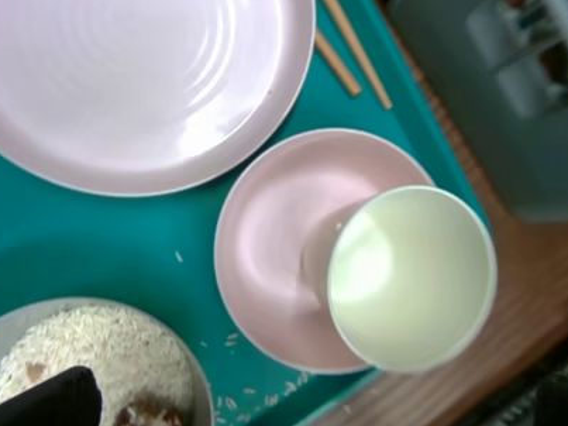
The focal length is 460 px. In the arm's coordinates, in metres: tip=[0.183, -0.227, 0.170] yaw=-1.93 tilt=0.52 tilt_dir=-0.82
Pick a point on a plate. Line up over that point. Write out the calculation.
Plate: pixel (123, 79)
Going straight down, the gripper lands at: (246, 293)
Offset right in the picture ~ -0.065 m
Offset up in the picture ~ 0.113 m
Picture right, in the arm's axes = (cos(yaw), sin(yaw)) = (cos(-1.93), sin(-1.93)) = (-0.352, -0.936)
Picture up, in the arm's axes = (-sin(yaw), cos(yaw)) = (0.936, -0.352)
Move = offset right * picture right + offset up * picture up = -0.065 * (-0.352, -0.936) + 0.113 * (0.936, -0.352) = (0.129, 0.021) m
New position = tip + move = (0.183, -0.227) + (0.129, 0.021) = (0.312, -0.206) m
Length of the move = sqrt(0.129**2 + 0.021**2) = 0.131 m
Already lined up (within 0.02 m)? 0.131 >= 0.02, so no
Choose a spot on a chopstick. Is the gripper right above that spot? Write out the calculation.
Chopstick: pixel (369, 68)
Going straight down, the gripper lands at: (246, 293)
Offset right in the picture ~ 0.071 m
Offset up in the picture ~ 0.130 m
Picture right, in the arm's axes = (cos(yaw), sin(yaw)) = (cos(-1.93), sin(-1.93)) = (-0.352, -0.936)
Picture up, in the arm's axes = (-sin(yaw), cos(yaw)) = (0.936, -0.352)
Move = offset right * picture right + offset up * picture up = 0.071 * (-0.352, -0.936) + 0.130 * (0.936, -0.352) = (0.097, -0.112) m
New position = tip + move = (0.183, -0.227) + (0.097, -0.112) = (0.280, -0.339) m
Length of the move = sqrt(0.097**2 + (-0.112)**2) = 0.148 m
Lined up (within 0.02 m)? 0.148 >= 0.02, so no
